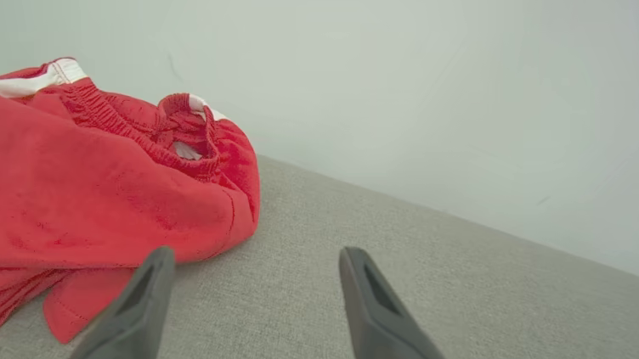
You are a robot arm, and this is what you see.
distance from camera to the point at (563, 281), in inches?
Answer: 16.4 in
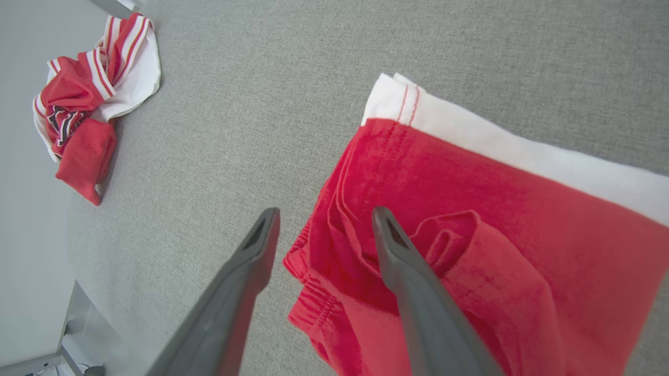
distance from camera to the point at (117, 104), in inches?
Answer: 11.6 in
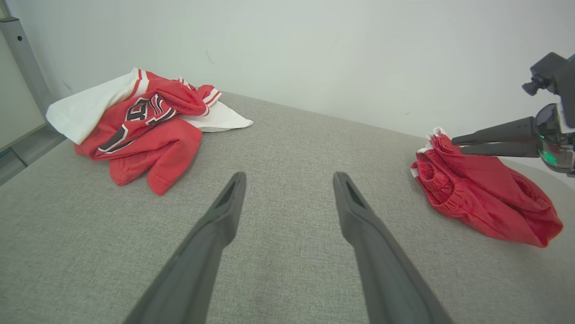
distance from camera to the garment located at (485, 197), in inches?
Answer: 9.8 in
